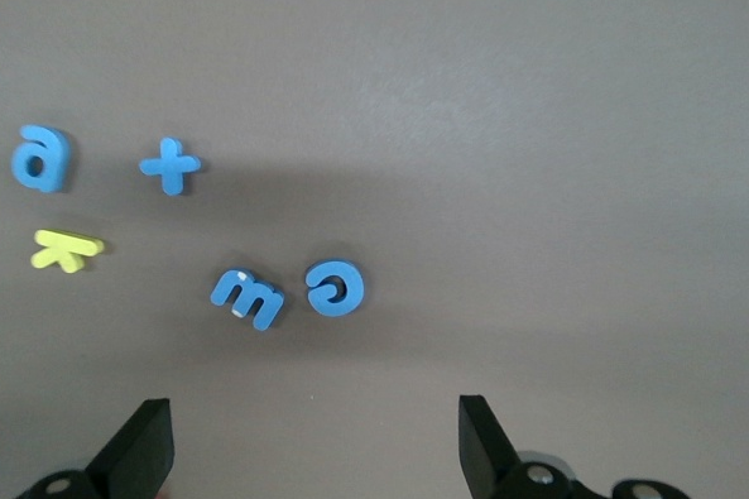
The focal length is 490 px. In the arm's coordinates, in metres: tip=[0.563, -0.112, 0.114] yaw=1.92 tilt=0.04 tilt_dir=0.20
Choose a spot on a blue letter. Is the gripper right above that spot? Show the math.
Blue letter: pixel (236, 278)
Going straight down, the gripper lands at: (327, 307)
Offset right in the picture ≈ -0.050 m
Offset up in the picture ≈ 0.018 m
Picture right, in the arm's axes = (cos(yaw), sin(yaw)) = (cos(1.92), sin(1.92)) = (-0.342, 0.940)
Picture up, in the arm's axes = (-sin(yaw), cos(yaw)) = (-0.940, -0.342)
Move = offset right · picture right + offset up · picture up = -0.050 · (-0.342, 0.940) + 0.018 · (-0.940, -0.342) = (0.000, -0.053) m
Goal = tip + move = (0.563, -0.112) + (0.000, -0.053) = (0.563, -0.165) m
Distance to move = √(0.000² + (-0.053)²) = 0.053 m
Lined up (within 0.02 m)? 0.053 ≥ 0.02, so no
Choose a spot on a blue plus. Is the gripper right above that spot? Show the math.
Blue plus: pixel (172, 164)
Going straight down, the gripper lands at: (327, 307)
Offset right in the picture ≈ -0.080 m
Offset up in the picture ≈ 0.080 m
Picture right, in the arm's axes = (cos(yaw), sin(yaw)) = (cos(1.92), sin(1.92)) = (-0.342, 0.940)
Picture up, in the arm's axes = (-sin(yaw), cos(yaw)) = (-0.940, -0.342)
Move = offset right · picture right + offset up · picture up = -0.080 · (-0.342, 0.940) + 0.080 · (-0.940, -0.342) = (-0.048, -0.103) m
Goal = tip + move = (0.563, -0.112) + (-0.048, -0.103) = (0.515, -0.215) m
Distance to move = √((-0.048)² + (-0.103)²) = 0.114 m
Lined up (within 0.02 m)? 0.114 ≥ 0.02, so no
